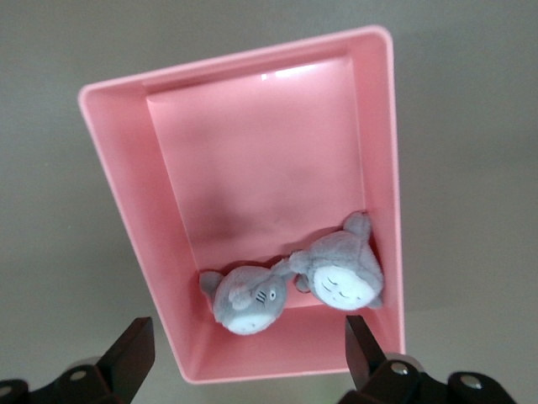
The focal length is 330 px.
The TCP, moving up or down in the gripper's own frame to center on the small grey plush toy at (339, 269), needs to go 27 mm down.
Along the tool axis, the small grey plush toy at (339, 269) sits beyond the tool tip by 165 mm.
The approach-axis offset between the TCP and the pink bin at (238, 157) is 212 mm.
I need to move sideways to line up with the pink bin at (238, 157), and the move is 23 mm to the left.
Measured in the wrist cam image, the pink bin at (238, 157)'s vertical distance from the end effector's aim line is 87 mm up.
